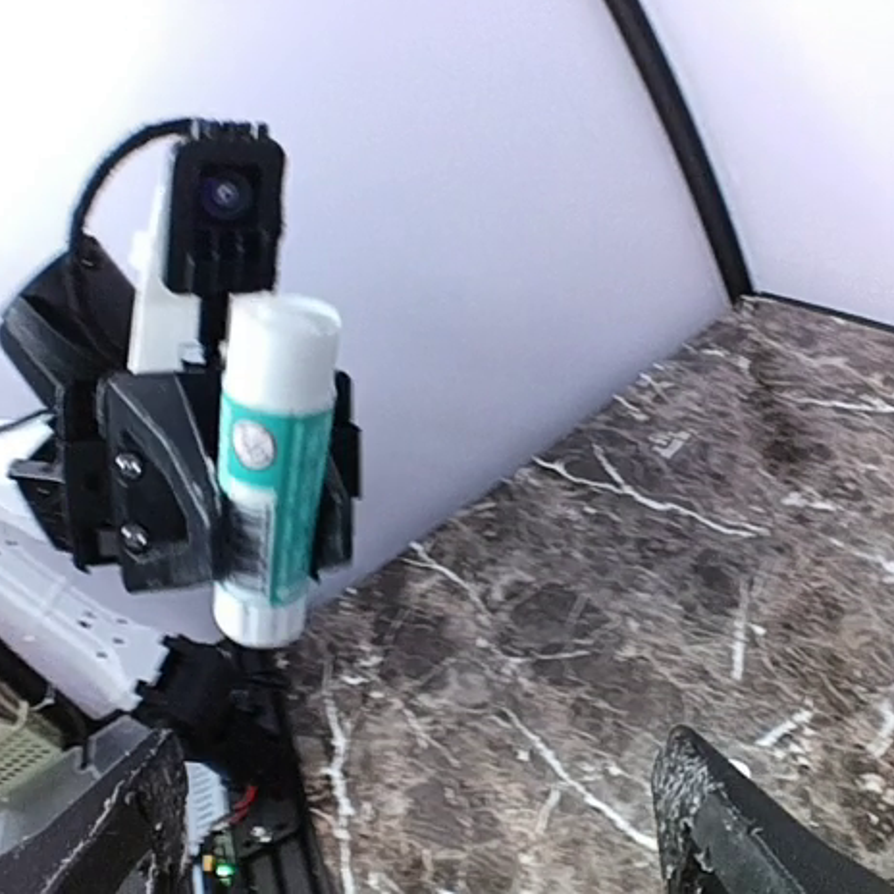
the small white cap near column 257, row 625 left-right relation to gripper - left
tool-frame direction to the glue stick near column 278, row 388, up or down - up
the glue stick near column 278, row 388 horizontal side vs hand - left
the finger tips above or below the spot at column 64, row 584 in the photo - below
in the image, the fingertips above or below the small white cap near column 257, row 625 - below
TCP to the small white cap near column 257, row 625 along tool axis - 5.3 centimetres
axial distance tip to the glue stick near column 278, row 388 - 5.2 centimetres
